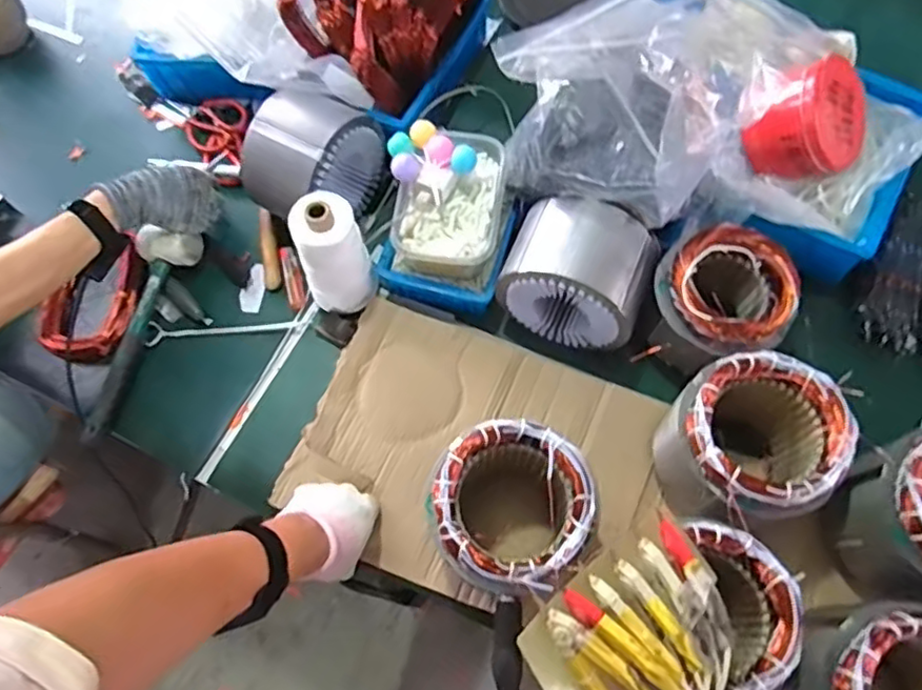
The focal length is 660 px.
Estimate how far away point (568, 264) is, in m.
0.689
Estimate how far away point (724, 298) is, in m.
0.667
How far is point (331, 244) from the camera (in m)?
0.708
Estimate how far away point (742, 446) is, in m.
0.587
